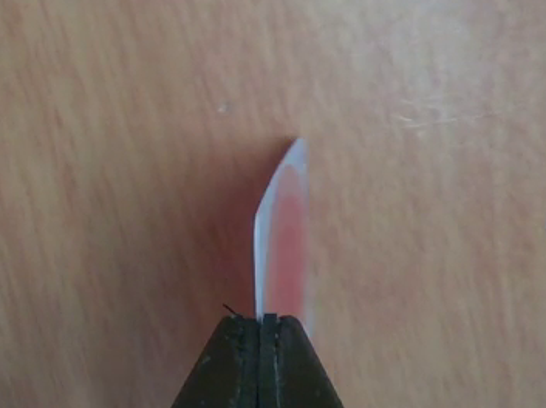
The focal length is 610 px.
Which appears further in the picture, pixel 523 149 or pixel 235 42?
pixel 523 149

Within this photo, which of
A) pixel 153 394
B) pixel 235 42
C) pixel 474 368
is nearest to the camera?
pixel 235 42

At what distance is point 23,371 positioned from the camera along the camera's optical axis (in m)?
0.137

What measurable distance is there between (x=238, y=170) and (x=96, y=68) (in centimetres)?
3.8

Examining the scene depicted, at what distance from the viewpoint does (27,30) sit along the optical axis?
0.115m

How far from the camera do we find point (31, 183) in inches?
4.92

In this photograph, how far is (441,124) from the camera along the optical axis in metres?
0.147

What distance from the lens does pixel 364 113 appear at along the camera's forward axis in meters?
0.140

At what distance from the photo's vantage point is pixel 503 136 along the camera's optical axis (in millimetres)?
153

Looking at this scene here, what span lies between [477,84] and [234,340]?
0.095 m

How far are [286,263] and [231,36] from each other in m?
0.054

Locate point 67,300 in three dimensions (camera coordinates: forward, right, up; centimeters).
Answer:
(13.5, -4.5, -2.1)

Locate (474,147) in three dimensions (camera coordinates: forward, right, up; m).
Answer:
(0.151, 0.050, 0.014)

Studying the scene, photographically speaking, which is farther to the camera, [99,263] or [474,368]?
[474,368]

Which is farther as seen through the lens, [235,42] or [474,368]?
[474,368]

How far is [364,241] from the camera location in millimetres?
151

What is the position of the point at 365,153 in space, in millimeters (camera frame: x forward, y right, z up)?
(144, 22, 12)

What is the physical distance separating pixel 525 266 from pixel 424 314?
31 millimetres

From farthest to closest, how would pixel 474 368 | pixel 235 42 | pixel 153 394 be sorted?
pixel 474 368 > pixel 153 394 > pixel 235 42

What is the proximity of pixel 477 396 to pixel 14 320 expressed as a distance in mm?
124

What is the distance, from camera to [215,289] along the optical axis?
0.144 meters

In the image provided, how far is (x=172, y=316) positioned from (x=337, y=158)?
2.09 inches

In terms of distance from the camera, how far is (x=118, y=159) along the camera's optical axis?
0.421 ft
